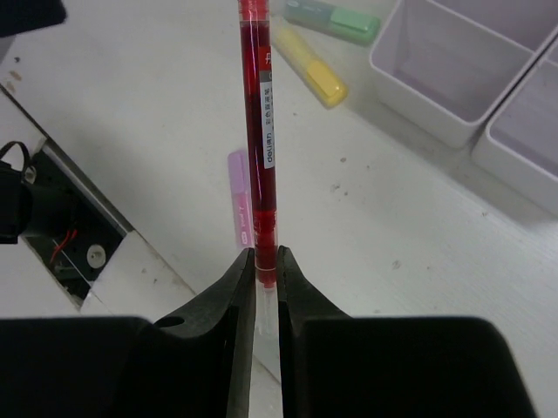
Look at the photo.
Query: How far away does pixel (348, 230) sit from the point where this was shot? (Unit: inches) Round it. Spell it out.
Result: Thirteen inches
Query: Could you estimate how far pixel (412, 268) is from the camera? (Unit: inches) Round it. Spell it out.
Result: Twelve inches
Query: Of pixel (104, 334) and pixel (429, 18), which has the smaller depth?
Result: Pixel (104, 334)
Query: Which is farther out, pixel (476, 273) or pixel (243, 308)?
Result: Pixel (476, 273)
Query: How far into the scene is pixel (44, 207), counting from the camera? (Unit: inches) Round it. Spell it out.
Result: Fifteen inches
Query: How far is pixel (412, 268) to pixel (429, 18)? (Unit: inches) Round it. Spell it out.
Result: Eight inches
